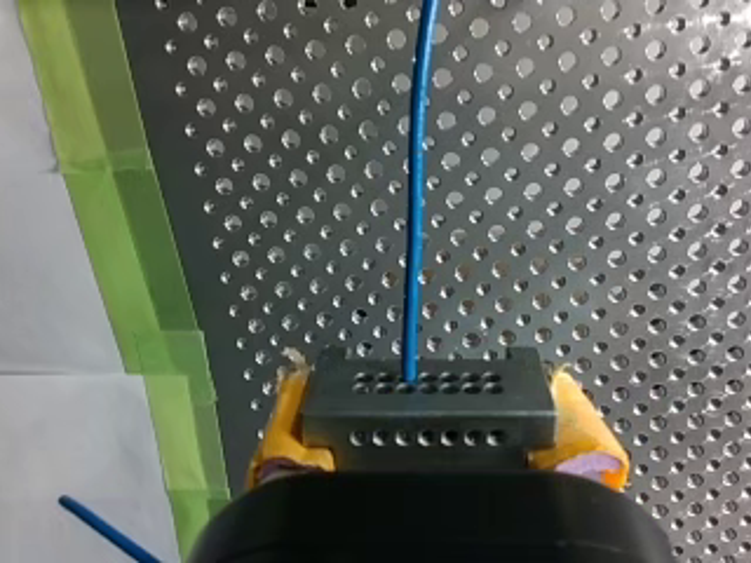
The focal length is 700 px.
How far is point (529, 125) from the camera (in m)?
0.349
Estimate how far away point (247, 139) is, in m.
0.363
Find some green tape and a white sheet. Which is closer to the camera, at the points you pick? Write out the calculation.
Green tape: pixel (71, 26), depth ≈ 34.9 cm
White sheet: pixel (26, 439), depth ≈ 44.7 cm
Depths: 34.9 < 44.7
Closer: green tape
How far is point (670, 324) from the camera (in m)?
0.380
